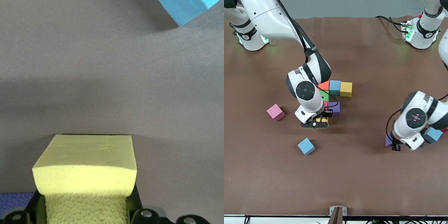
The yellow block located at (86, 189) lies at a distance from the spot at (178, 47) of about 4.8 inches.
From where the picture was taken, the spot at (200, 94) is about 7.4 inches away.
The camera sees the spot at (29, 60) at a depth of 7.3 inches.
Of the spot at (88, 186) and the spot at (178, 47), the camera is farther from the spot at (178, 47).
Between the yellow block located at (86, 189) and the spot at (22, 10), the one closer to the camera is the yellow block located at (86, 189).
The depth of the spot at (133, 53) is 7.2 inches.
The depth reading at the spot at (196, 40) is 7.1 inches.
